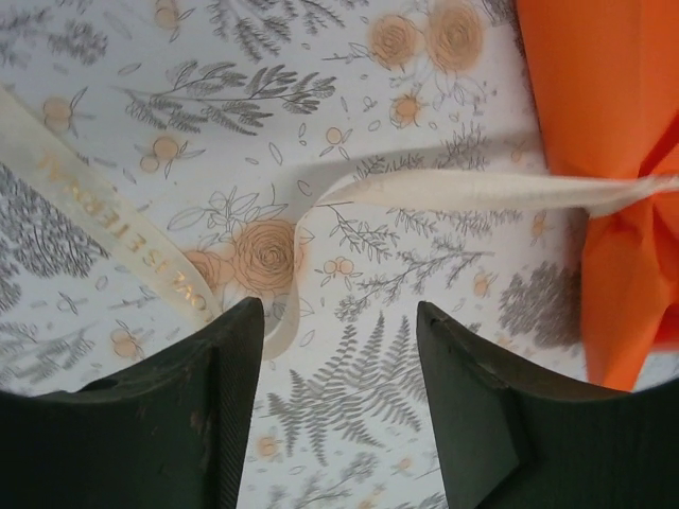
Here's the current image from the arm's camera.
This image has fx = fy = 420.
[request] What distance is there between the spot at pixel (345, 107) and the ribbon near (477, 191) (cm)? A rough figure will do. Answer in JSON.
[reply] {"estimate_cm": 9}
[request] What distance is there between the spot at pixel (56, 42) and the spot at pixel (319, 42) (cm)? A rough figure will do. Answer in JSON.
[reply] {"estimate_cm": 12}
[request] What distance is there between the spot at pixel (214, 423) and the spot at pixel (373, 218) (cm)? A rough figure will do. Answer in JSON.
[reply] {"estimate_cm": 18}
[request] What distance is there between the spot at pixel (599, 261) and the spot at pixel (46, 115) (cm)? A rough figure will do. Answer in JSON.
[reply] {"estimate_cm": 33}
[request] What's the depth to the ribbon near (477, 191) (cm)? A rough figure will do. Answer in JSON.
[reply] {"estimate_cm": 24}
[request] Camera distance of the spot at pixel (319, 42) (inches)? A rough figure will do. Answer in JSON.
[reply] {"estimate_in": 9}
